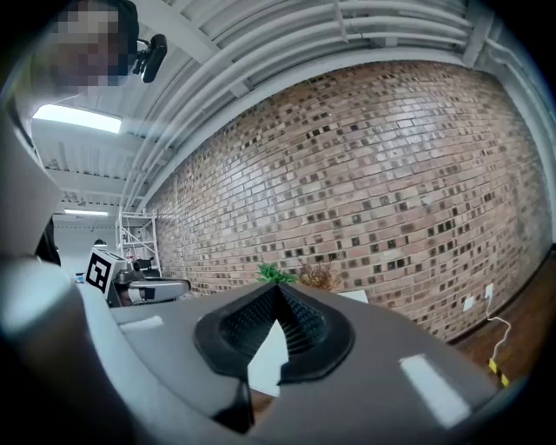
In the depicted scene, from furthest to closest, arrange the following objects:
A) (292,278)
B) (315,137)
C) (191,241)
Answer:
(191,241) → (315,137) → (292,278)

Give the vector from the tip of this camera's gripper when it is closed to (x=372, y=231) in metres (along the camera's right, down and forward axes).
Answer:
(0.508, 0.015, 0.519)

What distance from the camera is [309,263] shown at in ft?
2.499

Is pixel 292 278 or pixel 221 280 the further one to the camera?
pixel 221 280

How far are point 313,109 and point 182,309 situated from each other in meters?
1.138

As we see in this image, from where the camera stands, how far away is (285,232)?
0.832 meters

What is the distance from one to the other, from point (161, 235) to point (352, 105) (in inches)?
110.12

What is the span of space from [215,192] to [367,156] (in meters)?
1.187

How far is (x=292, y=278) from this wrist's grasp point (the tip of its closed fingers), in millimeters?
618

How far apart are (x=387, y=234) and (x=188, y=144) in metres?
2.250

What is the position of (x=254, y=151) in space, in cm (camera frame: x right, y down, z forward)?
(-19.2, -52.5, 95.1)

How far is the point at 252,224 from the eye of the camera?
93.6 centimetres

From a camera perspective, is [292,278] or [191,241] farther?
[191,241]

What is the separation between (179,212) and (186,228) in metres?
0.273

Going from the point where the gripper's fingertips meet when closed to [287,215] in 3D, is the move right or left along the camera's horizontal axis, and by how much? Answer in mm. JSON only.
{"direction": "right", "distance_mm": 54}

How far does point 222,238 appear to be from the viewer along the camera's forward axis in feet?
3.467

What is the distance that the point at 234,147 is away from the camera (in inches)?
41.26

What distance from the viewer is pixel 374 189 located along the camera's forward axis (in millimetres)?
622

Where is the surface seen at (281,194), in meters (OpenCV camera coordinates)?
(0.009, -0.163, 0.851)

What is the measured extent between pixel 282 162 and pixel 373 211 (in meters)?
0.642

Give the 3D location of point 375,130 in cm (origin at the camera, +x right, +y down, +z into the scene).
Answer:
(58.4, -53.7, 60.5)

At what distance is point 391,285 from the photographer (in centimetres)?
56.0

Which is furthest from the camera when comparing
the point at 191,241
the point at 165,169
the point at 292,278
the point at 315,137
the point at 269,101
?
the point at 165,169

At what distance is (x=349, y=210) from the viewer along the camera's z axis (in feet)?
2.228

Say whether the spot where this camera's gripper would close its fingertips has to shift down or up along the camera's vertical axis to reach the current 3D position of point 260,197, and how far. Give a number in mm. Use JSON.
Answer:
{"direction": "up", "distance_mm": 204}

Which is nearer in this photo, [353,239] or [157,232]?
[353,239]

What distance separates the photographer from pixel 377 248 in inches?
24.01
